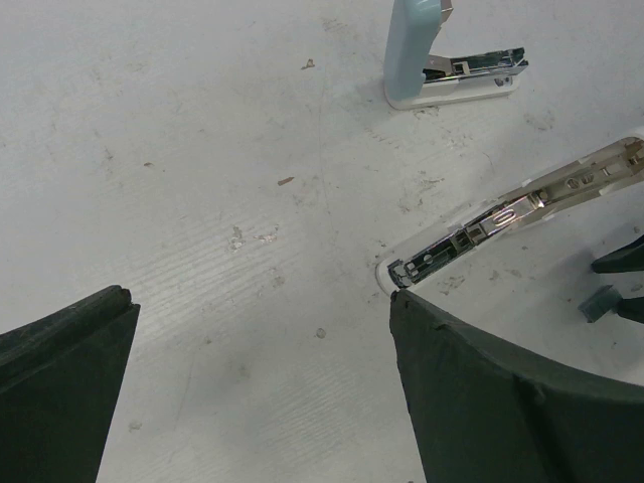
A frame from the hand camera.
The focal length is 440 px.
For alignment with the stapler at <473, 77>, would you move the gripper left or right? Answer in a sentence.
I'm going with right.
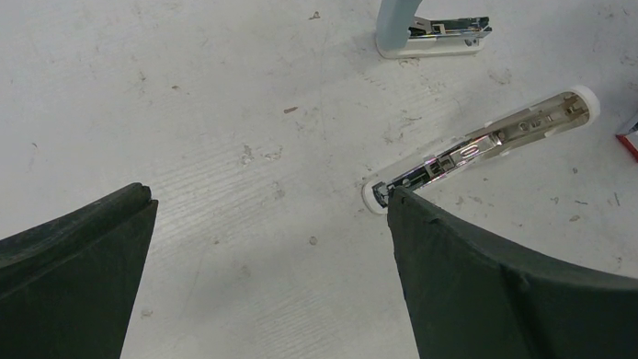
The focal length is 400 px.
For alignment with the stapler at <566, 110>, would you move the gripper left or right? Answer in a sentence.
I'm going with right.
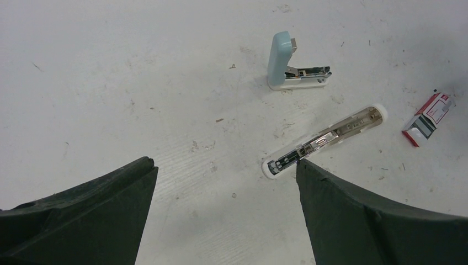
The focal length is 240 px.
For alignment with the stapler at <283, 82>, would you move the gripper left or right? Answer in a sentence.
I'm going with right.
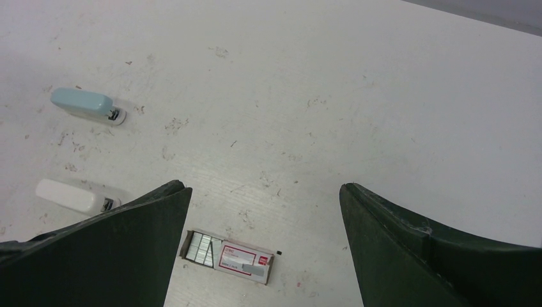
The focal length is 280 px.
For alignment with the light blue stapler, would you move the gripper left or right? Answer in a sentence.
I'm going with left.
